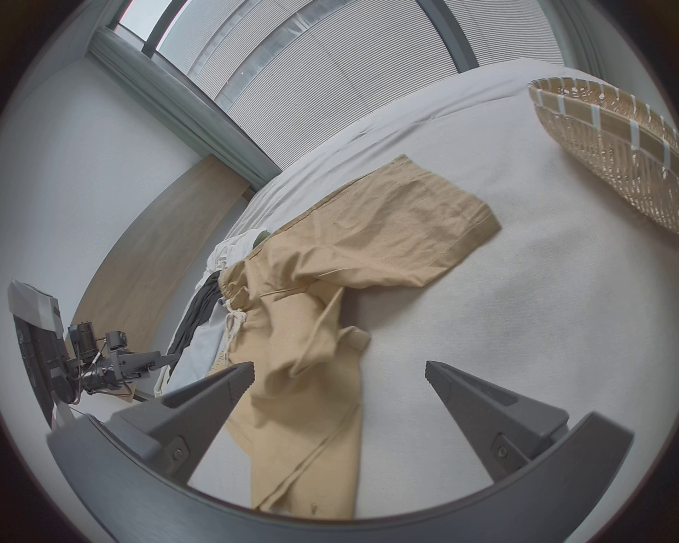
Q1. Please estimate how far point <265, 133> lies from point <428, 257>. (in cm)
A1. 140.0

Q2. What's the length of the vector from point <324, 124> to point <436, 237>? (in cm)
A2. 120.4

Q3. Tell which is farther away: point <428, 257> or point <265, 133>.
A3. point <265, 133>

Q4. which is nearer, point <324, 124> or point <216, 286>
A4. point <216, 286>

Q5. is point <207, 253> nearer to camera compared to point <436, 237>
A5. no

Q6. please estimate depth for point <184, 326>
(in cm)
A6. 42.2

